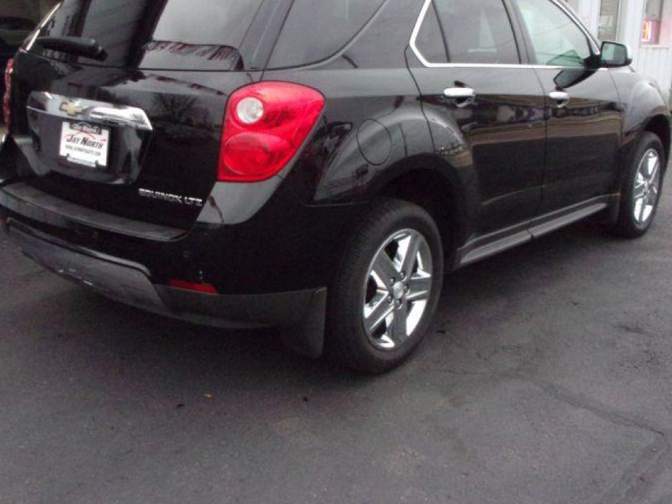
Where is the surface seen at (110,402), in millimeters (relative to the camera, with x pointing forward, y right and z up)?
(3514, -930, -621)

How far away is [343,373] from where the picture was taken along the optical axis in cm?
384

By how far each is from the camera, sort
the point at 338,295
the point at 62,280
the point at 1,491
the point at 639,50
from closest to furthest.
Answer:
1. the point at 1,491
2. the point at 338,295
3. the point at 62,280
4. the point at 639,50

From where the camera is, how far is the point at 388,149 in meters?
3.46

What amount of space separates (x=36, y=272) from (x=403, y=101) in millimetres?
2607

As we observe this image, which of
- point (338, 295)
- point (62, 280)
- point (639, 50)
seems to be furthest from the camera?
point (639, 50)

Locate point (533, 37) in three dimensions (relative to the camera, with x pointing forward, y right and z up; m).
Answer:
(4.68, 1.10, 1.20)

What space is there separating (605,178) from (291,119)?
3.01m

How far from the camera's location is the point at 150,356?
393cm

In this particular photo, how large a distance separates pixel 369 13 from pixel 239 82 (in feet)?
2.65

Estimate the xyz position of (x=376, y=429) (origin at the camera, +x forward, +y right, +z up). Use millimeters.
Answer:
(3405, 158, -700)

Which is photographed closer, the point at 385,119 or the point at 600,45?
the point at 385,119

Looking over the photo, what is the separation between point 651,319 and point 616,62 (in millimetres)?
1610

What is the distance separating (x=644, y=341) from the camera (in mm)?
4367

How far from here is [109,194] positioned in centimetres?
336

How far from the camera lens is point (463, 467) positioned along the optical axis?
3165mm

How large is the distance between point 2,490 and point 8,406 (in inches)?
24.6

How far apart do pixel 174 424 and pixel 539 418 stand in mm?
1481

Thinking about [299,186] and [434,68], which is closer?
[299,186]

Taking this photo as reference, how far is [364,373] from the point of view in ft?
12.3

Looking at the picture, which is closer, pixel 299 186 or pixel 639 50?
pixel 299 186

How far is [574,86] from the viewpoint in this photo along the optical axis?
16.1 feet

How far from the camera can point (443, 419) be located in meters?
3.50
